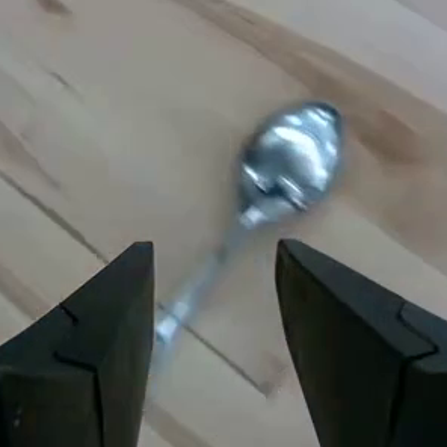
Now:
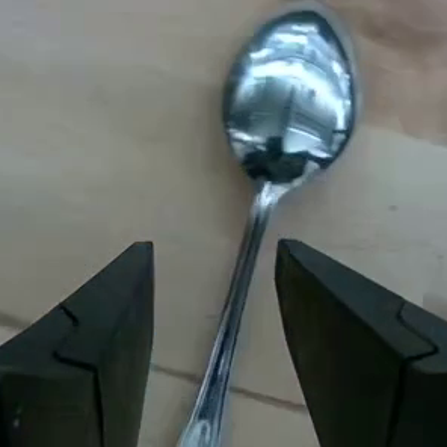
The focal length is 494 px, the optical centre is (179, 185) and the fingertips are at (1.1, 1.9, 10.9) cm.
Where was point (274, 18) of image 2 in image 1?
[302, 104]
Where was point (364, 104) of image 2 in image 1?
[338, 181]
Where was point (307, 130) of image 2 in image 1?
[294, 184]
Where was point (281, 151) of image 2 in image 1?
[273, 191]
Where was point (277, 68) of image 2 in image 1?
[293, 135]
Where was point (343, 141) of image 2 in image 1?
[318, 200]
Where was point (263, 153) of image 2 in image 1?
[260, 188]
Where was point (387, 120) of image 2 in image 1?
[351, 197]
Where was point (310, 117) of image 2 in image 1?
[300, 175]
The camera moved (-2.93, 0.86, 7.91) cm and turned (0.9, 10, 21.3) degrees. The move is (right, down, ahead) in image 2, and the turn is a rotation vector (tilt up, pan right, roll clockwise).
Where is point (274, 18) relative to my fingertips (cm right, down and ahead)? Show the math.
Same point in image 1: (302, 104)
Lens distortion: small
Without the rotation = (302, 104) rotated by (-0.9, -10, -21.3) degrees = (180, 91)
Shift in x = 180 - 274 = -94 px
Pixels from centre = 180 - 179 = 1 px
Depth = (focal length × move right - pixels from centre × move ahead) / shift = (494 × (-2.93) - 1 × 7.91) / (-94) = (-1447.42 - 7.91) / (-94) = -1455.33 / (-94) = 15.5 cm
Right of the camera = (x - centre x) × depth / focal length = (274 - 179) × 15.5 / 494 = 3.0 cm
Down from the camera = (y - centre y) × depth / focal length = (18 - 185) × 15.5 / 494 = -5.2 cm
Offset = (right, down, depth) - fingertips = (3.0, -5.2, 15.5) - (1.1, 1.9, 10.9) = (1.9, -7.1, 4.6) cm
Between the fingers? no
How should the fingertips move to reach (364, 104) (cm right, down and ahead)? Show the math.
Same point in image 1: (338, 181)
Lens distortion: small
Without the rotation = (338, 181) rotated by (-0.9, -10, -21.3) degrees = (239, 149)
Shift in x = 239 - 364 = -125 px
Pixels from centre = 239 - 179 = 60 px
Depth = (focal length × move right - pixels from centre × move ahead) / shift = (494 × (-2.93) - 60 × 7.91) / (-125) = (-1447.42 - 474.6) / (-125) = -1922.02 / (-125) = 15.4 cm
Right of the camera = (x - centre x) × depth / focal length = (364 - 179) × 15.4 / 494 = 5.8 cm
Down from the camera = (y - centre y) × depth / focal length = (104 - 185) × 15.4 / 494 = -2.5 cm
Offset = (right, down, depth) - fingertips = (5.8, -2.5, 15.4) - (1.1, 1.9, 10.9) = (4.7, -4.4, 4.5) cm
Between the fingers? no
